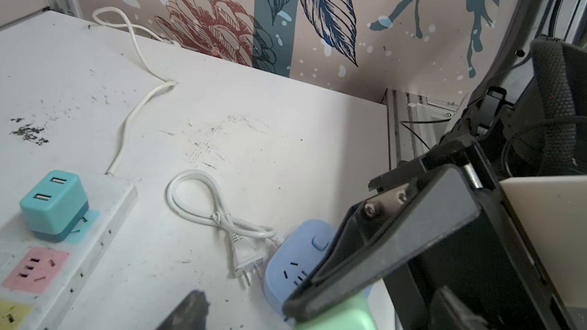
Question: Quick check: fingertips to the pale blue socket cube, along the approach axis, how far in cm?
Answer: approx. 15.6 cm

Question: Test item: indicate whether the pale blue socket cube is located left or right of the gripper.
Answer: left

